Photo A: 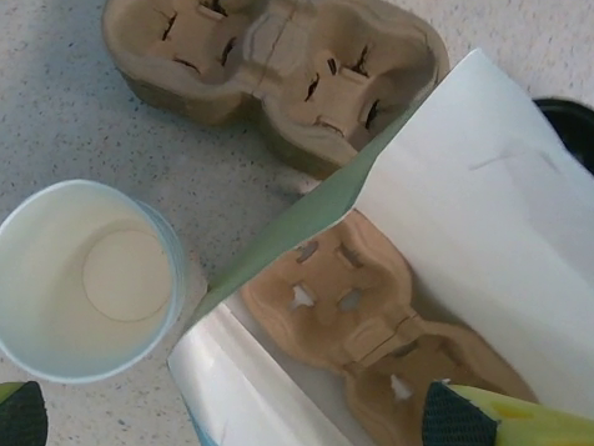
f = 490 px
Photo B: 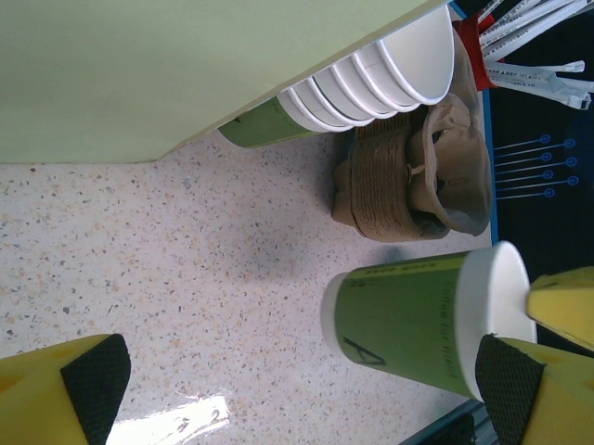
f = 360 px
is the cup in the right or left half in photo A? left
